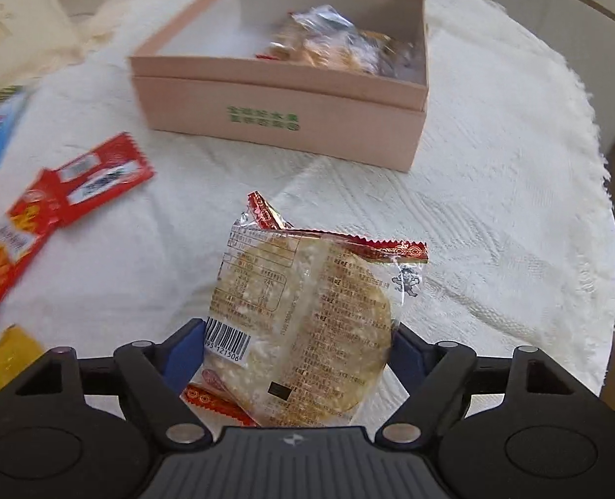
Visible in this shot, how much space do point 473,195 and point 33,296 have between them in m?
0.294

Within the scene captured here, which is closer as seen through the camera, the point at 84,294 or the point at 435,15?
the point at 84,294

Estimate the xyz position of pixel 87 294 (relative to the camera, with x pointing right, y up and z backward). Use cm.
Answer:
(-12.8, -2.7, -18.6)

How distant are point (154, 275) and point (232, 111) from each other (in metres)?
0.116

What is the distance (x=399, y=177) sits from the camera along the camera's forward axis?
23.1cm

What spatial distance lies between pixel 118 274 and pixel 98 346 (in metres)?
0.045

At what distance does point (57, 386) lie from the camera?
2.66 inches

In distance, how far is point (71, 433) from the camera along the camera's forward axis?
0.161 feet

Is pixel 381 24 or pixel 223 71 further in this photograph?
pixel 381 24

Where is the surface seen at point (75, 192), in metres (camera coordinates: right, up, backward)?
(-0.160, 0.038, -0.215)

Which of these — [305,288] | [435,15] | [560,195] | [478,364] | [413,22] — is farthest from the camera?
[435,15]

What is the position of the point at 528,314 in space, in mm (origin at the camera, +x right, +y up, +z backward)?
(127, -38, -181)

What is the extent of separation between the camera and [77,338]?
0.566 feet

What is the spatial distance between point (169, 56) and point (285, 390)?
0.205 meters

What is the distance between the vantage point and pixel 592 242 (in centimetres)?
20.4

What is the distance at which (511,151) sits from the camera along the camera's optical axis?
248 millimetres

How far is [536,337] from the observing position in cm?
17.4

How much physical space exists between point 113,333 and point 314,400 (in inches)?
4.95

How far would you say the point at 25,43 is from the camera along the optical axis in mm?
306

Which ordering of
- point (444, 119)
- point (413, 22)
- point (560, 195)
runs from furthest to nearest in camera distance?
point (413, 22) > point (444, 119) > point (560, 195)

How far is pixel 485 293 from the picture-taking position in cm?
18.8

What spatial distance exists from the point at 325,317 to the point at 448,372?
4.3 cm

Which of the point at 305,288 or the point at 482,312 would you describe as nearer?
the point at 305,288
